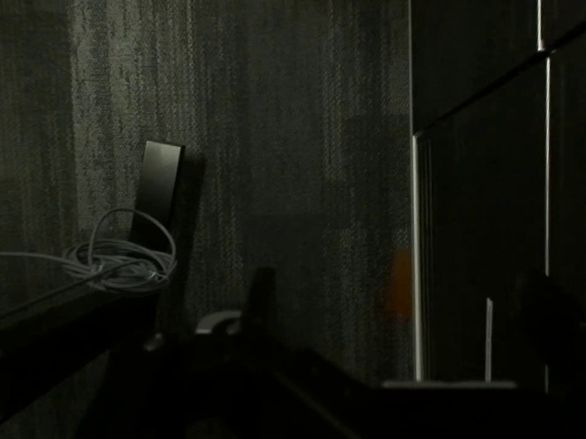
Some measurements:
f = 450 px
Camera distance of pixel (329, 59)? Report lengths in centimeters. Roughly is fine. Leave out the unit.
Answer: 83
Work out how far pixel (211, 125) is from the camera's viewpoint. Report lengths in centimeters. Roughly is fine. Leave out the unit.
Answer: 86
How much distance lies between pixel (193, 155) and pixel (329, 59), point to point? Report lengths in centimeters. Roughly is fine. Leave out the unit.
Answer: 31
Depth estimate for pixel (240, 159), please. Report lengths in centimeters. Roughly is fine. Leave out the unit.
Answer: 86
